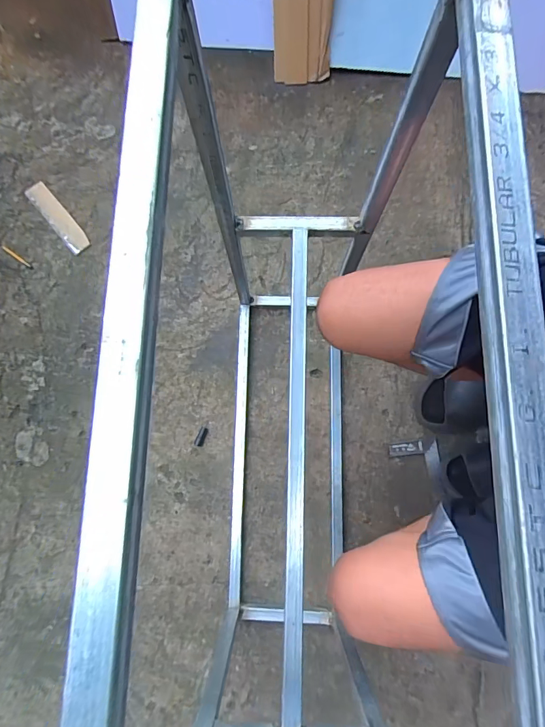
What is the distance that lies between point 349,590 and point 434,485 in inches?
14.70

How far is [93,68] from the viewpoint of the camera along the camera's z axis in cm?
89.9

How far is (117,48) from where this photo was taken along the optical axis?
0.90m

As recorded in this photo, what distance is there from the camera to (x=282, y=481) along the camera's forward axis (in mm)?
749

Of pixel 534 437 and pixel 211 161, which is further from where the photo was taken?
pixel 211 161

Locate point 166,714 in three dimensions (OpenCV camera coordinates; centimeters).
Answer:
(-18.4, 60.9, 67.1)

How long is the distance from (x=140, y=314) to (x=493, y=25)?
241 mm

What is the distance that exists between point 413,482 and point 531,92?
0.95m

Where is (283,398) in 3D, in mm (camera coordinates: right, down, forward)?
(23, 70, 774)

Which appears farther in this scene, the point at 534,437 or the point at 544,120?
the point at 544,120

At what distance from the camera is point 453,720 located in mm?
665

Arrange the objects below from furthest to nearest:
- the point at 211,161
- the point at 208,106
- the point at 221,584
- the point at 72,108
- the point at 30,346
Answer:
1. the point at 72,108
2. the point at 30,346
3. the point at 221,584
4. the point at 211,161
5. the point at 208,106

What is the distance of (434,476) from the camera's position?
2.466ft

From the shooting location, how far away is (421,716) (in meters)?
0.67

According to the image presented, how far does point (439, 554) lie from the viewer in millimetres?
424

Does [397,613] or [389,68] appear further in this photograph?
[389,68]

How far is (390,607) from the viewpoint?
1.394ft

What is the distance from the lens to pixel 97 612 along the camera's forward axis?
0.16m

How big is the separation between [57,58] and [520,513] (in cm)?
123.1

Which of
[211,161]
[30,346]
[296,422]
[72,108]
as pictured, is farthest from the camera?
[72,108]

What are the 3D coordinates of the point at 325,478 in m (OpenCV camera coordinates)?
(0.102, 0.222, 0.749)

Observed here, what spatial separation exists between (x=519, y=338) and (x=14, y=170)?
1042 mm

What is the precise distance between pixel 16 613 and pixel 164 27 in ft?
2.94
